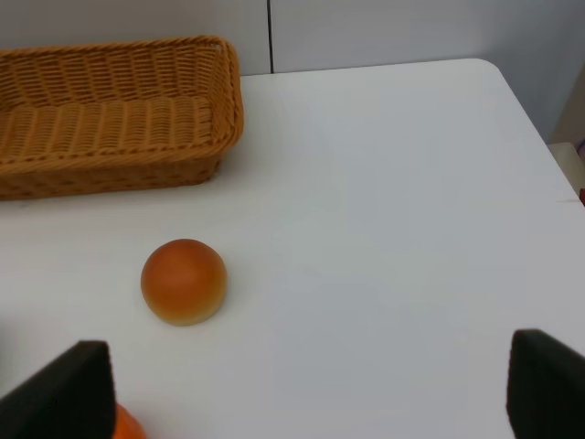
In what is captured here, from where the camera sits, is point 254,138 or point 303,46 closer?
point 254,138

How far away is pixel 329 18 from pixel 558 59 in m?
0.309

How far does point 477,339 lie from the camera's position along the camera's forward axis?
42.2 centimetres

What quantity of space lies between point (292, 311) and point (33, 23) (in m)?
0.428

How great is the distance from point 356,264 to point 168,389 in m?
0.183

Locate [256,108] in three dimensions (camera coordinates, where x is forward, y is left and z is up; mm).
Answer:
(633, 39, 132)

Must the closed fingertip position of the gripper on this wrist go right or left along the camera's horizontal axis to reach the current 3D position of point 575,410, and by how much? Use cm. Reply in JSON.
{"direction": "right", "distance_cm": 4.3}

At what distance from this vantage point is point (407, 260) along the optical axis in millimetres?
476

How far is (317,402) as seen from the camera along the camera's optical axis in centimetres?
39.0

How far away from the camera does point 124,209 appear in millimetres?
526

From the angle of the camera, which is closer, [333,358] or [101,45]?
[333,358]

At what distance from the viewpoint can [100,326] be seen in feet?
1.434

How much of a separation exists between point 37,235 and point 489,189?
0.425m

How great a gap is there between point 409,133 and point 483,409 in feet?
1.012

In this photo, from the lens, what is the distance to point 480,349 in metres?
0.416

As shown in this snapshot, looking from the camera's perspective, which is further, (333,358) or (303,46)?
(303,46)

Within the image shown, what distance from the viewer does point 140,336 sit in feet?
1.412

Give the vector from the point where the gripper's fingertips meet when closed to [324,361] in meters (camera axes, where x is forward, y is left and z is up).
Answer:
(0.292, -0.021, -0.072)

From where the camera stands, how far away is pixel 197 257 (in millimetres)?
422

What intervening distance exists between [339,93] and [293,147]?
11.1 centimetres

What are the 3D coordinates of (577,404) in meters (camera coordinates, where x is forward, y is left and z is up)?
(0.093, -0.048, -0.030)

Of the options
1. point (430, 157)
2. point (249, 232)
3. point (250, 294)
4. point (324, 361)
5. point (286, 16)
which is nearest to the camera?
point (324, 361)

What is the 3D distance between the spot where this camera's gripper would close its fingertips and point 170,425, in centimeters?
29.7

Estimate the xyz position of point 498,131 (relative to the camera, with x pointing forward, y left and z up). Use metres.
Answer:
(0.595, -0.223, 0.099)

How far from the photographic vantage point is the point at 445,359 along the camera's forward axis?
1.348 ft

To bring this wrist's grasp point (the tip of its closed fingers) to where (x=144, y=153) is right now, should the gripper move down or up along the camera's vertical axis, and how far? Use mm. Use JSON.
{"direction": "up", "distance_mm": 91}

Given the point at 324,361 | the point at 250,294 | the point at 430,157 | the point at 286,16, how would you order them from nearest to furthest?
the point at 324,361 → the point at 250,294 → the point at 430,157 → the point at 286,16
